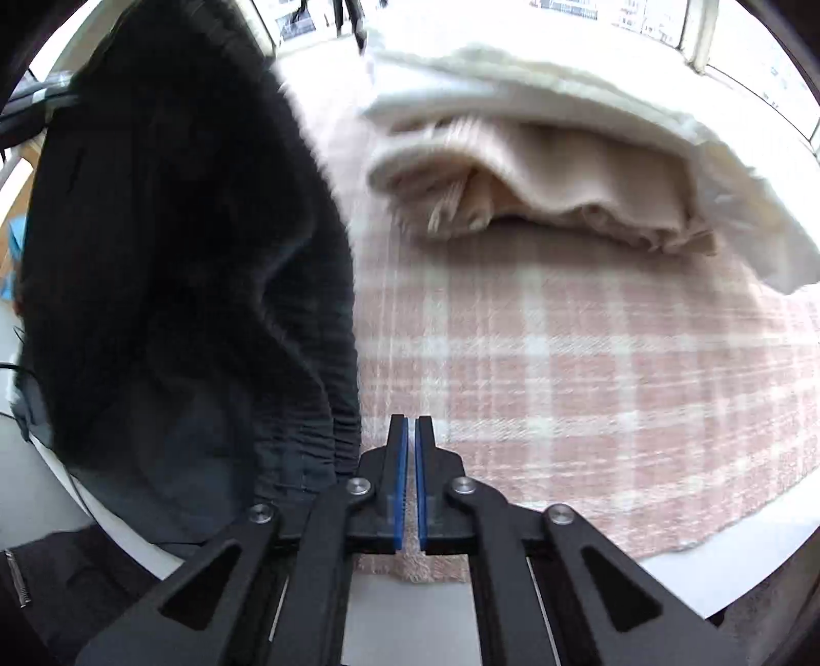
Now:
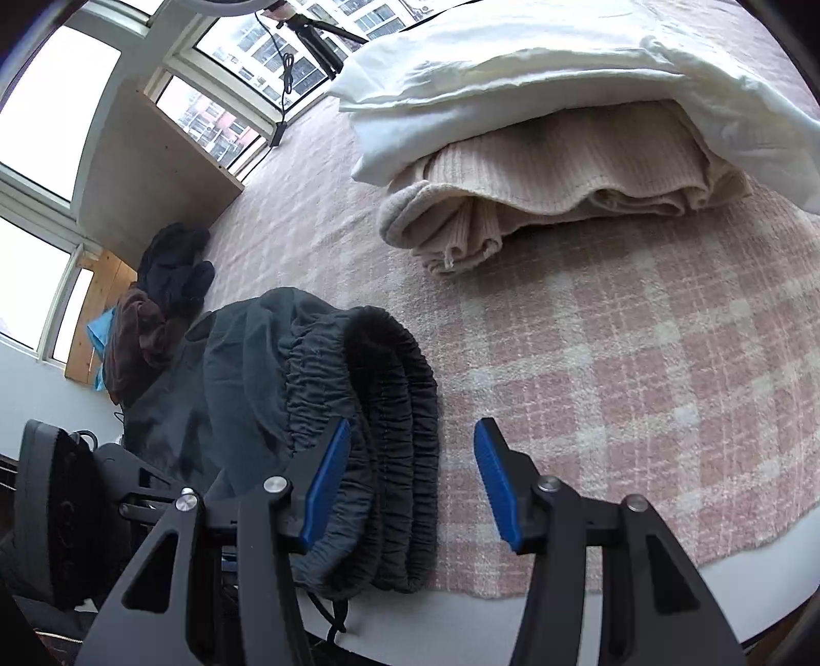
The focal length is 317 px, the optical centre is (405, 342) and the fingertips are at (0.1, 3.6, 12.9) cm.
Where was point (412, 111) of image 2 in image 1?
[445, 73]
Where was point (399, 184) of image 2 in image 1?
[404, 134]
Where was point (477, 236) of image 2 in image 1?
[467, 208]
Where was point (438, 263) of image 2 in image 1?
[415, 222]
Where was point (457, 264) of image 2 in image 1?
[441, 228]
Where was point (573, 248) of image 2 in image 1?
[548, 249]
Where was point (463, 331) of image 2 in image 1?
[422, 296]
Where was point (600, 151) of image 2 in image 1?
[605, 174]
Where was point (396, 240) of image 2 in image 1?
[381, 186]
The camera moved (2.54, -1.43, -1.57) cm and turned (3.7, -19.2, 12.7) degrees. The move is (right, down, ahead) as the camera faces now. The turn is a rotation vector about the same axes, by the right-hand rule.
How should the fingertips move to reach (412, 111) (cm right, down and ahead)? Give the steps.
Same point in image 1: (445, 73)
Lens distortion: too large to triangulate
Estimated depth ≈ 13.9 cm
Right of the camera ≈ 0.4 cm
Down from the camera ≈ -12.6 cm
Offset = (right, down, depth) − fingertips = (0.4, -12.6, 13.9) − (0.1, 3.6, 12.9) = (0.3, -16.2, 1.0) cm
Is that point where the fingertips would close? no
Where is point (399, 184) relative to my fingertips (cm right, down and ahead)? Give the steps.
Same point in image 1: (404, 134)
Lens distortion: too large to triangulate
Estimated depth ≈ 16.2 cm
Right of the camera ≈ -0.3 cm
Down from the camera ≈ -8.9 cm
Offset = (right, down, depth) − fingertips = (-0.3, -8.9, 16.2) − (0.1, 3.6, 12.9) = (-0.4, -12.5, 3.3) cm
Is that point where the fingertips would close? no
